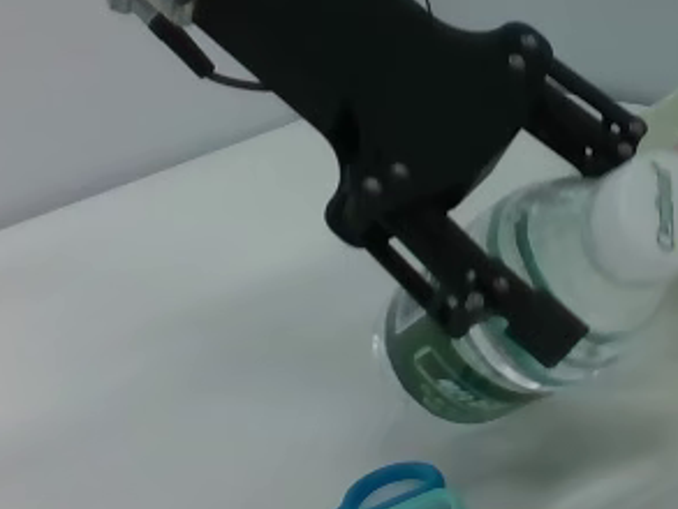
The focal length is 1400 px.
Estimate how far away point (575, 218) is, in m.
0.394
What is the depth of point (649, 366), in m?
0.525
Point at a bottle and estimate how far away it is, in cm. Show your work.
Pixel: (605, 244)
Edge pixels: (489, 211), (621, 353)
Size in the image = sqrt((621 - 489)^2 + (353 - 211)^2) = 194 px
Physical size ≈ 5.8 cm
Distance from the camera = focal length * physical size / size in the image = 1400 * 5.8 / 194 = 41.9 cm
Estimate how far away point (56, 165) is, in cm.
92.0
